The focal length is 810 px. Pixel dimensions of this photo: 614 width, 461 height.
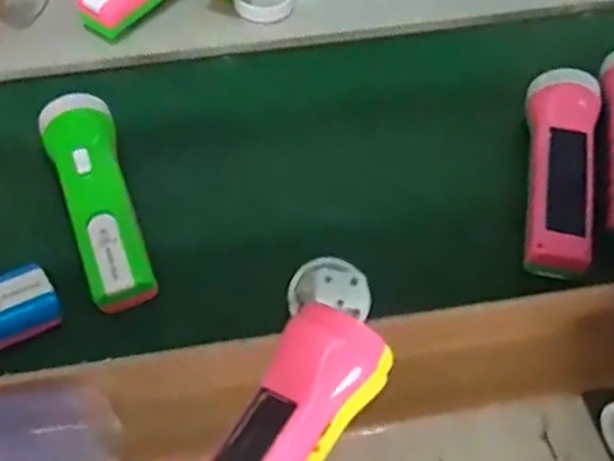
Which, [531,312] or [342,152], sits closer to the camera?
[531,312]

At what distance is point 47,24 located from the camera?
2.274ft

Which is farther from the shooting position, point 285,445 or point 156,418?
point 156,418

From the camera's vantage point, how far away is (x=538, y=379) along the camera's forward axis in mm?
526

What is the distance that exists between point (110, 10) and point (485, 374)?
0.42 metres

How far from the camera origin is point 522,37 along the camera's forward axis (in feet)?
2.44

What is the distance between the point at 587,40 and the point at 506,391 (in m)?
0.37

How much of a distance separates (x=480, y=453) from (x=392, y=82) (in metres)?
0.35

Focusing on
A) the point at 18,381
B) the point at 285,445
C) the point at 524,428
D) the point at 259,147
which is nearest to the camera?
the point at 285,445

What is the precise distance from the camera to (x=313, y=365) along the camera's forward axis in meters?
0.37

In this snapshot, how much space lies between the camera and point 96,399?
46.0 centimetres

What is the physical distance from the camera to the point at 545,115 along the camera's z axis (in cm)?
61.7

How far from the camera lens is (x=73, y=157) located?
0.56 m

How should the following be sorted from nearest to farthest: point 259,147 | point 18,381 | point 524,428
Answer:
point 18,381 → point 524,428 → point 259,147

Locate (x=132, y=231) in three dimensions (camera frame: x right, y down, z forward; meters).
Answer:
(-0.118, 0.001, 0.537)

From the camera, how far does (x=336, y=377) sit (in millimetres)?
361

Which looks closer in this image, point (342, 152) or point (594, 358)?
point (594, 358)

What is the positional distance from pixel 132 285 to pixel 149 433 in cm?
9.6

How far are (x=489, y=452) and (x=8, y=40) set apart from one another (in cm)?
50.8

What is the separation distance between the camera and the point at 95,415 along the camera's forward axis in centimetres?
46.0

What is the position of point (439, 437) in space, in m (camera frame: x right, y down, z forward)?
(0.079, 0.126, 0.488)

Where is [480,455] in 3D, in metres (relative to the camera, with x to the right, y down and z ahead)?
(0.103, 0.136, 0.486)

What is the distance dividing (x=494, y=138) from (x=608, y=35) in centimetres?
15.3
